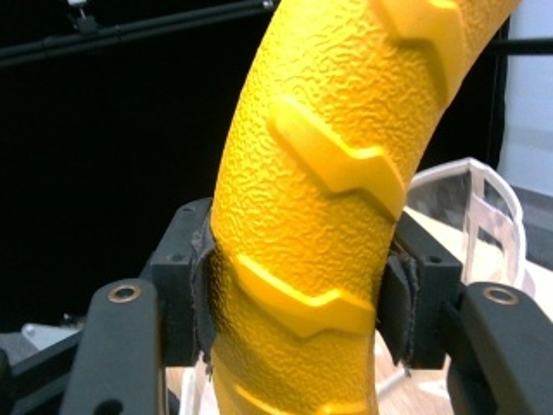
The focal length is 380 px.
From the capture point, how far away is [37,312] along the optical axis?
3.741ft

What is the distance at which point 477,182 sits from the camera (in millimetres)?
352

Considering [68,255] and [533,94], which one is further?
[533,94]

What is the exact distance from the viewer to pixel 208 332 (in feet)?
0.264

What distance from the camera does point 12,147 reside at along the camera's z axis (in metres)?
0.967

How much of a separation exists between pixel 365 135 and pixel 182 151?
1.158 metres

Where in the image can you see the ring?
(324, 215)

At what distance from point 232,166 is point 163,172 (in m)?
1.148

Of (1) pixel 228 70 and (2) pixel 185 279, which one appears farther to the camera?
(1) pixel 228 70

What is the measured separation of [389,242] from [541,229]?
191.2 cm

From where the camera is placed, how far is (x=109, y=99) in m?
1.029

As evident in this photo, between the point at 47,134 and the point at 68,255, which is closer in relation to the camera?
the point at 47,134

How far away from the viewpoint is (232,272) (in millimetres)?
77

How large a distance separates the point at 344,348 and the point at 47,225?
3.982 ft

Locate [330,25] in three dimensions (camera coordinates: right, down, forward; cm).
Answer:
(0.9, -3.1, 6.5)

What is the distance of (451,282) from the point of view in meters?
0.076

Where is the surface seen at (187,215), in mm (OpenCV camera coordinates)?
(-22, 2, 92)

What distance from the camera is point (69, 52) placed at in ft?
2.986
